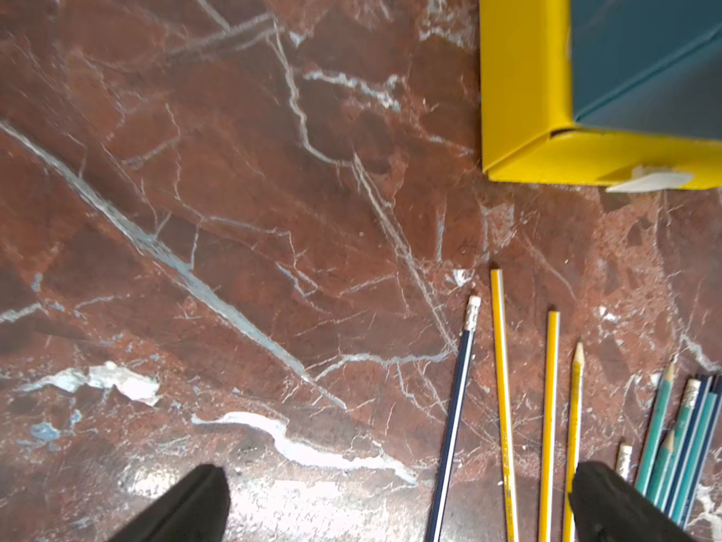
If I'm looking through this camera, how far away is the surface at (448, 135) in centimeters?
21.8
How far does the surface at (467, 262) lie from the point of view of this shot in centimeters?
21.8
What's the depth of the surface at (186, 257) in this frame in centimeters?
19.3
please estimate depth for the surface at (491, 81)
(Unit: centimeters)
20.1
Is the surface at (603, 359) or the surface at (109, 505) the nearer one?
surface at (109, 505)
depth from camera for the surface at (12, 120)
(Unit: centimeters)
18.4
